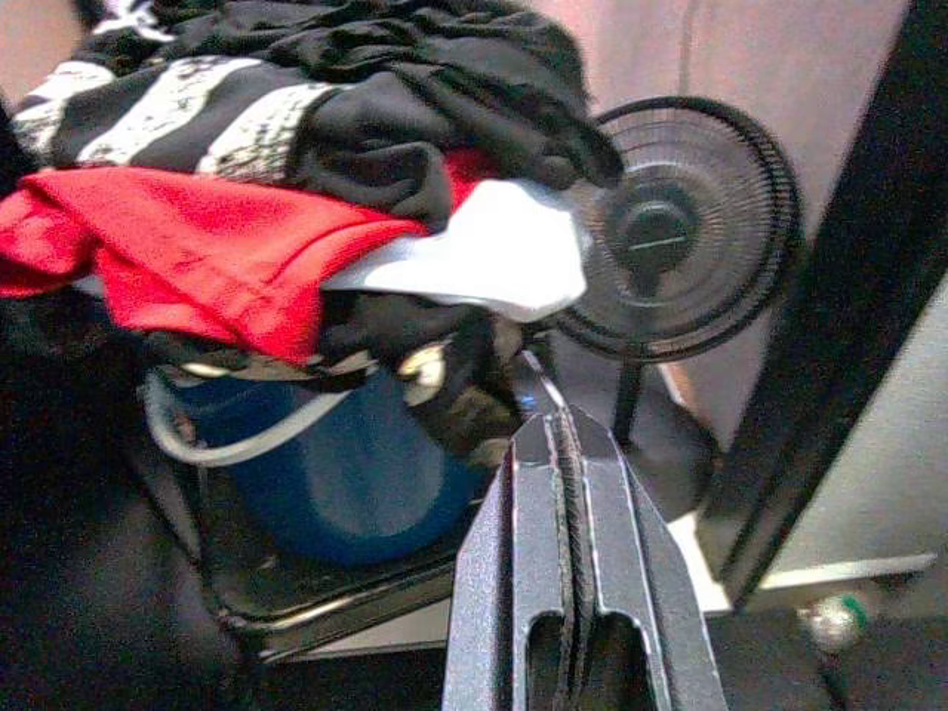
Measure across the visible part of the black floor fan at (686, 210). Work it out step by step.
Real size ≈ 42.9 cm
Edges: (617, 391), (726, 107)
Size in pixels = sqrt((726 - 617)^2 + (391 - 107)^2) = 304 px
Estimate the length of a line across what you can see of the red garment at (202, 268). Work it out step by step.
Real size ≈ 7.0 cm
Edges: (189, 332), (221, 181)
Size in pixels = sqrt((221 - 189)^2 + (332 - 181)^2) = 154 px
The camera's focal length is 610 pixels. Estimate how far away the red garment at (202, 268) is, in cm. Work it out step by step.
Depth = focal length * real size / size in pixels = 610 * 7.0 / 154 = 27.7 cm
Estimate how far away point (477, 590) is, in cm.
7.3
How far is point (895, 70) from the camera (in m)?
0.505
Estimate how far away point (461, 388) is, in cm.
32.7
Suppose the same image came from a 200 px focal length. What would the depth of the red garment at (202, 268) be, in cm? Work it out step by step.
Depth = focal length * real size / size in pixels = 200 * 7.0 / 154 = 9.1 cm
